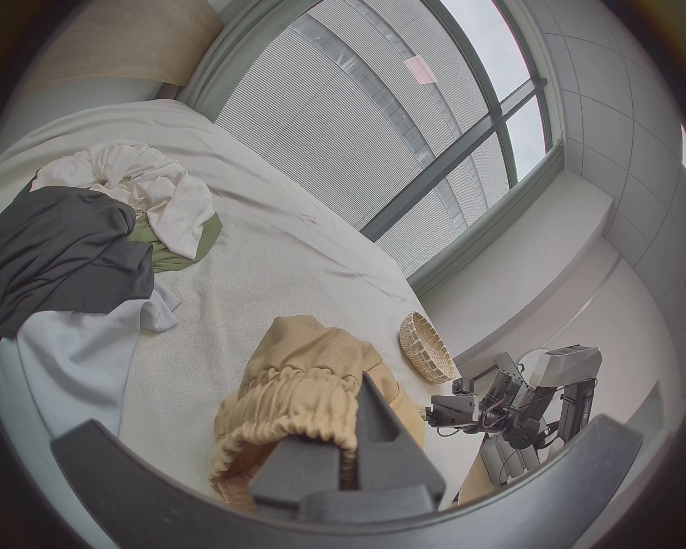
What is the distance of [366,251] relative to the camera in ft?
3.543

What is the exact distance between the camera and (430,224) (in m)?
1.524

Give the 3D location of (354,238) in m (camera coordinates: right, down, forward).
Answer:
(0.076, -0.217, 1.094)

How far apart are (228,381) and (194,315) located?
9.3 cm

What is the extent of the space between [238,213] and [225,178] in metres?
0.159

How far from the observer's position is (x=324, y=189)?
48.10 inches

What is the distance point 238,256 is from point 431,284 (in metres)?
1.950

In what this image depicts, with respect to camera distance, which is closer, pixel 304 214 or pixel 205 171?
pixel 205 171

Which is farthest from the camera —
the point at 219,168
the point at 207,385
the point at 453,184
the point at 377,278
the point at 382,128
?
the point at 453,184

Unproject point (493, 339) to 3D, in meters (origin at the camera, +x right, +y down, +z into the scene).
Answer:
(1.703, 0.731, 1.643)

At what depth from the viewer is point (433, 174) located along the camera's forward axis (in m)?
1.227

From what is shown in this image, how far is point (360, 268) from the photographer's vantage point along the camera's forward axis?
77.1 cm

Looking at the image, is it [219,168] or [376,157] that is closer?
[219,168]

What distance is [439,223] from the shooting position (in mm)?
1534

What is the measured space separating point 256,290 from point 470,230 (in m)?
1.932

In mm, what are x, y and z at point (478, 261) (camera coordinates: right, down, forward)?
(1493, -143, 1739)

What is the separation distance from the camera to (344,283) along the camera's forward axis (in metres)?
0.566

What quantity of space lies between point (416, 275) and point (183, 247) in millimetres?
1871

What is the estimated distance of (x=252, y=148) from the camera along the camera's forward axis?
0.902 meters

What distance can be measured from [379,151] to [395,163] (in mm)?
163

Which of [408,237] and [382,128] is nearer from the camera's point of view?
[382,128]

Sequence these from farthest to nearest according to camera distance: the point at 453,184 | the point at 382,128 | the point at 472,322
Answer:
1. the point at 472,322
2. the point at 453,184
3. the point at 382,128

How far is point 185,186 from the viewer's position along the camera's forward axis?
239 mm
